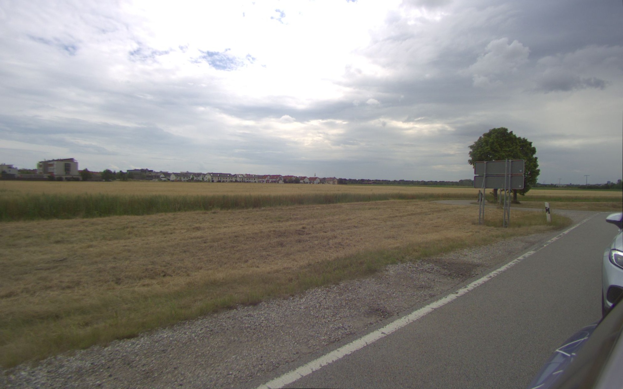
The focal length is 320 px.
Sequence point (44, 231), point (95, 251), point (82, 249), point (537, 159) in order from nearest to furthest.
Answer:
point (95, 251) < point (82, 249) < point (44, 231) < point (537, 159)

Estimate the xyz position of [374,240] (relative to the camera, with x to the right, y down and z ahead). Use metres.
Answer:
(2.01, 1.42, 9.62)

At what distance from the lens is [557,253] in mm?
7557

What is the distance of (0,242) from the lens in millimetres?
8148

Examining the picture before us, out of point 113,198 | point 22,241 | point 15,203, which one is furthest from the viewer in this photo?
point 113,198

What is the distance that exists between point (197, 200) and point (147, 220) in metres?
6.01

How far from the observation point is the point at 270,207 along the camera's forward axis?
20411 mm

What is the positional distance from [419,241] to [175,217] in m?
10.3

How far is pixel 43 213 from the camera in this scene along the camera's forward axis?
13392mm

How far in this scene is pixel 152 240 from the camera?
9012mm

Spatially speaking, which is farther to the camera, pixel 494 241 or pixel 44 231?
pixel 44 231

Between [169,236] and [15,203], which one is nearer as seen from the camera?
[169,236]

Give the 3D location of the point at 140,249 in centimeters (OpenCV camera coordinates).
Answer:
(-398, 134, 770)

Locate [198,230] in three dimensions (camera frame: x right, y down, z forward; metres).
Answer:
(-3.87, 1.35, 11.41)

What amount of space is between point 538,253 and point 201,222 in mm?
10979

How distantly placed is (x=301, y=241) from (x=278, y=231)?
1.93 metres

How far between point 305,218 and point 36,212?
1142 cm

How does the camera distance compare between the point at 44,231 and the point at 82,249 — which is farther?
the point at 44,231

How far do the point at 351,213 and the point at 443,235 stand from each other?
795 centimetres

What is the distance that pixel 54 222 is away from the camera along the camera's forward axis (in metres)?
11.6

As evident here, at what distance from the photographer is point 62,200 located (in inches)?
555

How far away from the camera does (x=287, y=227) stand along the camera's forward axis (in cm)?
1194

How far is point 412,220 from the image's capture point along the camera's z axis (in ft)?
51.7
